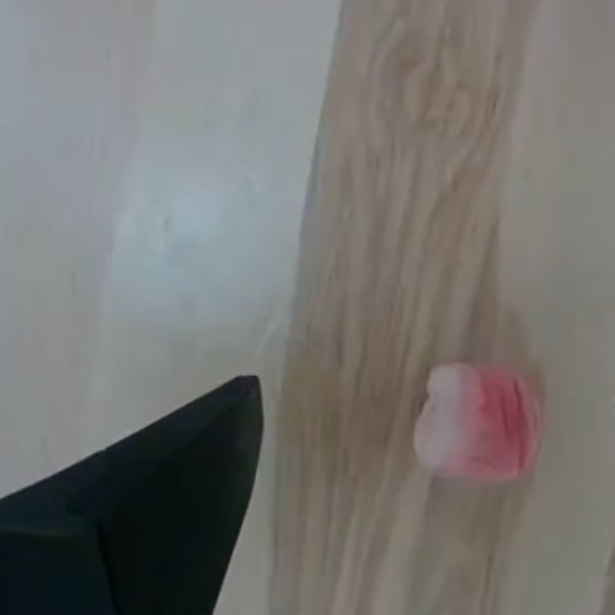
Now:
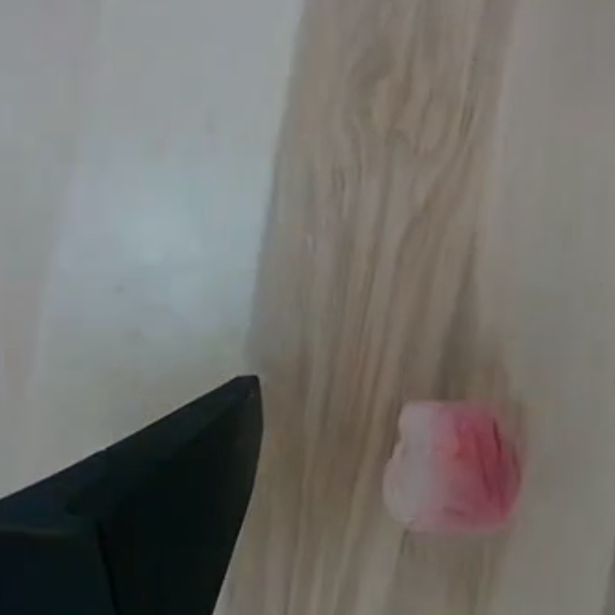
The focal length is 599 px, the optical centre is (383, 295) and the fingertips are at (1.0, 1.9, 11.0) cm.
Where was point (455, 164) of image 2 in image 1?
[480, 149]
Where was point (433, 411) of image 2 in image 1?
[459, 371]
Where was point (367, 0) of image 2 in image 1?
out of view
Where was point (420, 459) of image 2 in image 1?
[447, 414]
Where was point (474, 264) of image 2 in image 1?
[496, 239]
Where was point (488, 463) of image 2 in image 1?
[510, 417]
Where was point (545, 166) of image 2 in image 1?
[563, 152]
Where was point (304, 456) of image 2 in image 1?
[342, 412]
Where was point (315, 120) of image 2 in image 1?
[352, 106]
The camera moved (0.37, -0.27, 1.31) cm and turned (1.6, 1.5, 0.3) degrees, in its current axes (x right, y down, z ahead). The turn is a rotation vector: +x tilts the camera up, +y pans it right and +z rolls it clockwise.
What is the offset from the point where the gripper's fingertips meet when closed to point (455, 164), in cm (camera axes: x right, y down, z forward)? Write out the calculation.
Same point in image 1: (480, 149)
Lens distortion: small
With the camera's turn undone = (480, 149) rotated by (-1.6, -1.5, -0.3) degrees = (463, 167)
Disparity in x = 463 - 455 = 8 px, too small to triangulate
Depth by eye ≈ 13.3 cm
Right of the camera = (x - centre x) * depth / focal length = (455 - 383) * 13.3 / 599 = 1.6 cm
Down from the camera = (y - centre y) * depth / focal length = (164 - 295) * 13.3 / 599 = -2.9 cm
Offset = (right, down, depth) - fingertips = (1.6, -2.9, 13.3) - (1.0, 1.9, 11.0) = (0.6, -4.8, 2.3) cm
Is that point where the fingertips would close? no
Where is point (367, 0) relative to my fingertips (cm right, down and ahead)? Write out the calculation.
Same point in image 1: out of view, so can't triangulate
Depth by eye ≈ 13.2 cm
Right of the camera = (x - centre x) * depth / focal length = (367 - 383) * 13.2 / 599 = -0.4 cm
Down from the camera = (y - centre y) * depth / focal length = (0 - 295) * 13.2 / 599 = -6.5 cm
Offset = (right, down, depth) - fingertips = (-0.4, -6.5, 13.2) - (1.0, 1.9, 11.0) = (-1.4, -8.4, 2.2) cm
Is that point where the fingertips would close? no
